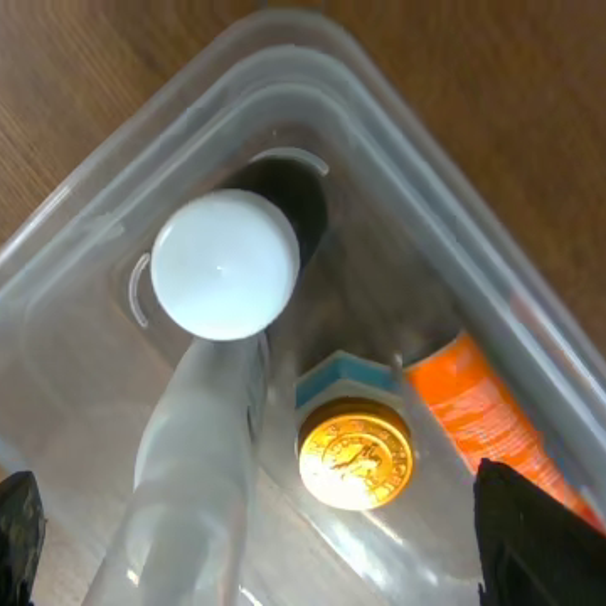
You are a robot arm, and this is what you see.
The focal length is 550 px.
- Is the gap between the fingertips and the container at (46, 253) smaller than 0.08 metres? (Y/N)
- N.
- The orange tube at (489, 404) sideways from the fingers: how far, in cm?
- About 9.6 centimetres to the right, I think.
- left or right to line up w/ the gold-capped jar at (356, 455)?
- It's right for the gold-capped jar at (356, 455).
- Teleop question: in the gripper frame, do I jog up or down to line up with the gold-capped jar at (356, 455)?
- It's down in the gripper's frame.
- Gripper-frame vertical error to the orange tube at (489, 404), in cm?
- Shift 5.1 centimetres down.
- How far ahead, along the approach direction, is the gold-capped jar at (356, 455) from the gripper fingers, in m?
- About 0.075 metres, forward only.
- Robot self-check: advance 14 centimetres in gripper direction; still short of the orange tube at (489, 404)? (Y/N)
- N.
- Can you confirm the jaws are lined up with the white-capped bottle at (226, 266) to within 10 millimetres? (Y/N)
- N.
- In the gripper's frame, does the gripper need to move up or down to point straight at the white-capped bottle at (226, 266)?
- You'd move up.
